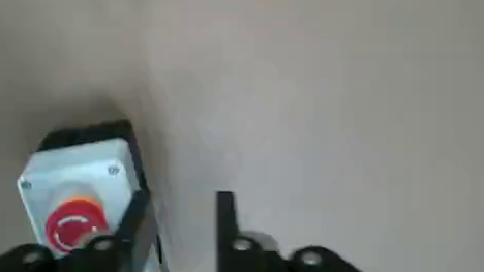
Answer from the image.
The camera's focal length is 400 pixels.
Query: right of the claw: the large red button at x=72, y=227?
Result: no
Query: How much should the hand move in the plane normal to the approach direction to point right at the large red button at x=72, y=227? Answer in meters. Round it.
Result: left 0.07 meters and down 0.05 meters
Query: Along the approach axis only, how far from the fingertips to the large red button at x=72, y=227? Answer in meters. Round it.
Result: 0.08 meters
